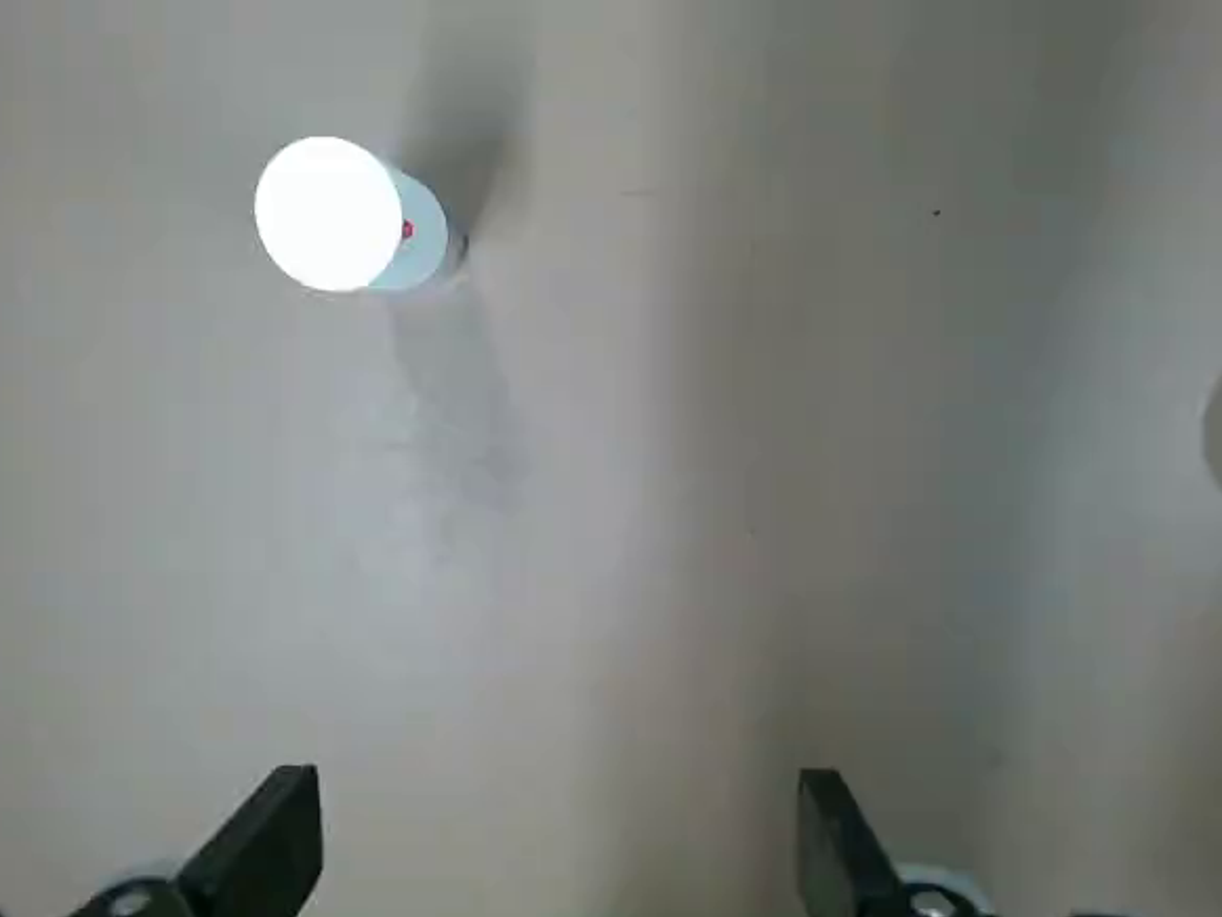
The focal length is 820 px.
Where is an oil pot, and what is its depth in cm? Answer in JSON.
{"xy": [333, 215], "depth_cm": 32.7}
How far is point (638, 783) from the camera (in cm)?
60.3
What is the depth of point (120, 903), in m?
0.10
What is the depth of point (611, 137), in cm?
48.5
